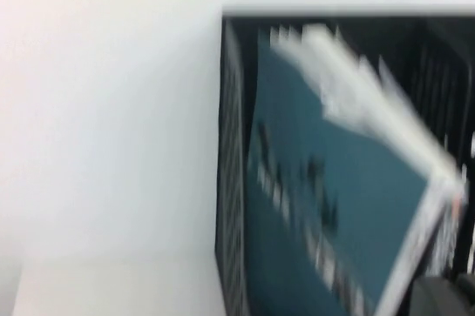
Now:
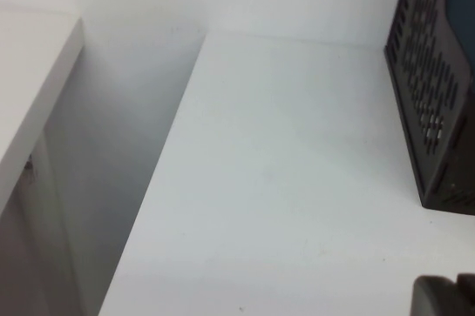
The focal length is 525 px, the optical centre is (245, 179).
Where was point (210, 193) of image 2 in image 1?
out of view
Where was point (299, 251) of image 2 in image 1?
out of view
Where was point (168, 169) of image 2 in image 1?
out of view
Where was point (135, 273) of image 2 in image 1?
out of view
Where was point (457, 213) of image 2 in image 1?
out of view
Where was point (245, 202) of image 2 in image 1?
out of view
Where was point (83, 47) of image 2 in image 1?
out of view
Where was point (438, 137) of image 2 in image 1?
out of view
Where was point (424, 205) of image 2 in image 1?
out of view
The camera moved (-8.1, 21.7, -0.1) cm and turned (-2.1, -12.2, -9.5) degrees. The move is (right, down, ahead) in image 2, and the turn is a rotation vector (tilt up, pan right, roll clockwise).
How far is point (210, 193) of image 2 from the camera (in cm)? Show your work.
Match in image 1: out of view, so can't triangulate
Depth ≈ 37.7 cm
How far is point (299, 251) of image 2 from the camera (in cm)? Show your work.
Match in image 1: out of view, so can't triangulate
Depth ≈ 34.0 cm
